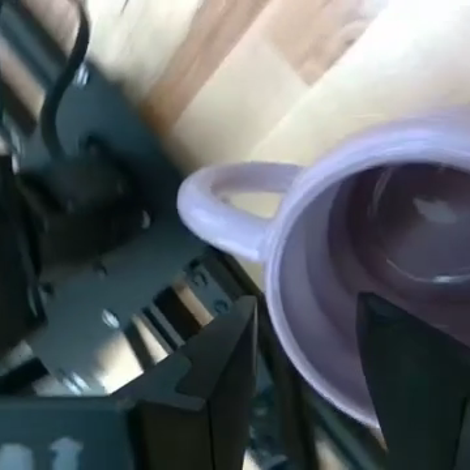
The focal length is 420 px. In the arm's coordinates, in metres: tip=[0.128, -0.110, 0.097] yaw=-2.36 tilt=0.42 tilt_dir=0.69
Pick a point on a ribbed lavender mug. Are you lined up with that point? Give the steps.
Ribbed lavender mug: pixel (439, 217)
Going straight down, the gripper lands at: (372, 224)
Offset right in the picture ≈ 0.027 m
Offset up in the picture ≈ 0.006 m
Picture right, in the arm's axes = (cos(yaw), sin(yaw)) = (cos(-2.36), sin(-2.36)) = (-0.710, -0.704)
Picture up, in the arm's axes = (-sin(yaw), cos(yaw)) = (0.704, -0.710)
Move = offset right × picture right + offset up × picture up = 0.027 × (-0.710, -0.704) + 0.006 × (0.704, -0.710) = (-0.015, -0.023) m
New position = tip + move = (0.128, -0.110) + (-0.015, -0.023) = (0.113, -0.133) m
Length of the move = √((-0.015)² + (-0.023)²) = 0.027 m
Lined up (within 0.02 m)? 0.027 ≥ 0.02, so no
